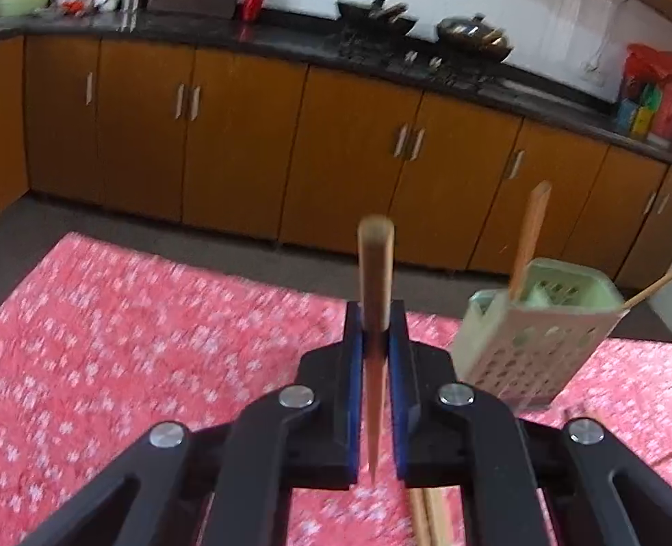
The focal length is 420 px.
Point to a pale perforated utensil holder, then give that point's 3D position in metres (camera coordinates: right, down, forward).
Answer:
(534, 341), at (0.157, 0.059, 0.308)

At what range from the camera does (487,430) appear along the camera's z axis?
69 millimetres

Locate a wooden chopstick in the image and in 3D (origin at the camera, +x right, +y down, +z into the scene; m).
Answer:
(375, 286), at (0.009, 0.003, 0.100)

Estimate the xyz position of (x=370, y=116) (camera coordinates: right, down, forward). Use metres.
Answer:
(0.105, -0.492, 1.262)

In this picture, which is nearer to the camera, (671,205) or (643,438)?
(643,438)

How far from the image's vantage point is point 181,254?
1.439 metres

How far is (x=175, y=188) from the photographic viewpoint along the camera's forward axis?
4.661 feet

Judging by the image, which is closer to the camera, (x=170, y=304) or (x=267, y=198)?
(x=170, y=304)

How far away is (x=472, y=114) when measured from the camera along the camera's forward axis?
1248 mm

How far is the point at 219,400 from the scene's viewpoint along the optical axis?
0.330 metres

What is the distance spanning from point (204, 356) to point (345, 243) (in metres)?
1.214

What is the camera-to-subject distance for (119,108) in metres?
1.235

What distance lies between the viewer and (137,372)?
328 millimetres

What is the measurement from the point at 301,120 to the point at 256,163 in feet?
0.712

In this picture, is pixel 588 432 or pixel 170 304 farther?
pixel 170 304

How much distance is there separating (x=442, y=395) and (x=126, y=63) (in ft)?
4.799

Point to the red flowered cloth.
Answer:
(117, 347)

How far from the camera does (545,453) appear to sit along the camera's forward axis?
0.069 meters

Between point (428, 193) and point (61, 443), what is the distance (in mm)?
1352

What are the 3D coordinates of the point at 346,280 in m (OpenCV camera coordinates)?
(0.038, 0.026, 1.522)
